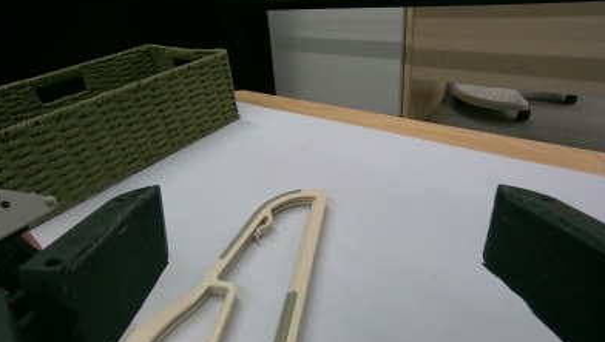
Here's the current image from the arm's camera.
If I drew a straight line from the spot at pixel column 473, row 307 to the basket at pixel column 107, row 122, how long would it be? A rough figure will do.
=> 46 cm
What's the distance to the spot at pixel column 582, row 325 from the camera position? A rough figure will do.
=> 7 cm
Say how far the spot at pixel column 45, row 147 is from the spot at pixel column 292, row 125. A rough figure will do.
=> 34 cm
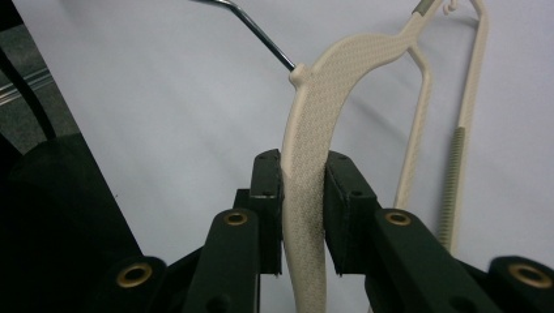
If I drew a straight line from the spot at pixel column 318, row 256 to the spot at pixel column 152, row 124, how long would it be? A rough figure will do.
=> 15 cm
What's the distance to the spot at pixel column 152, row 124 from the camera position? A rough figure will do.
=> 19 cm
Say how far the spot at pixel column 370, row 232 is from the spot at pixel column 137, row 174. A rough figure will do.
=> 15 cm
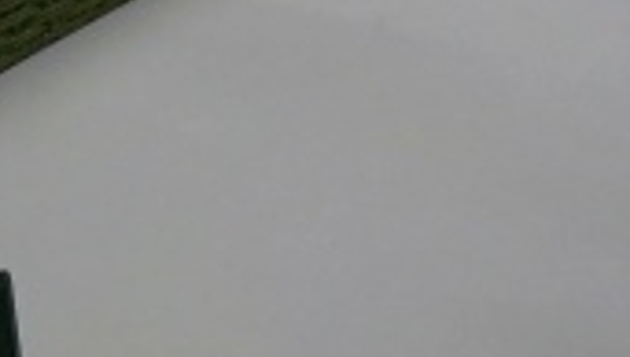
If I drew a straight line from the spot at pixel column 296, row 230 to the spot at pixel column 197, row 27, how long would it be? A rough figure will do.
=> 21 cm
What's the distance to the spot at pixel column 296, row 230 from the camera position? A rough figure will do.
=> 33 cm
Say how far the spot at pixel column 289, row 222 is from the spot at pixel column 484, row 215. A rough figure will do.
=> 8 cm
